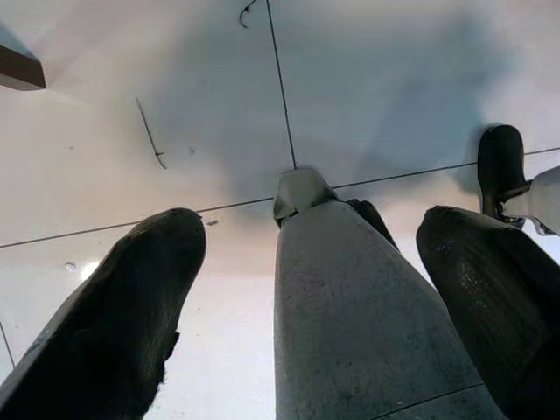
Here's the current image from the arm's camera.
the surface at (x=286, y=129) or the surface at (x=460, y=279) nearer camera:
The surface at (x=460, y=279)
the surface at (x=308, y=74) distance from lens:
58.6 centimetres
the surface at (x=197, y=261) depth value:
9.8 centimetres
